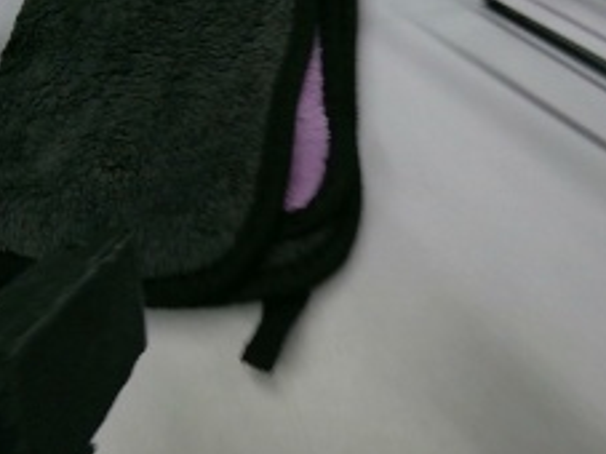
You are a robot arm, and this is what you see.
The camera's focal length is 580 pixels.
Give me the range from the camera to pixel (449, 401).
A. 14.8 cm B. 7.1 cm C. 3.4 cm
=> A
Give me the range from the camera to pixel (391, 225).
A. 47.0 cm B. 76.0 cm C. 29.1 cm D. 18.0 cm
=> D
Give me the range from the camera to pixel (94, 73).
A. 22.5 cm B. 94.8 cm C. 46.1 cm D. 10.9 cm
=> A
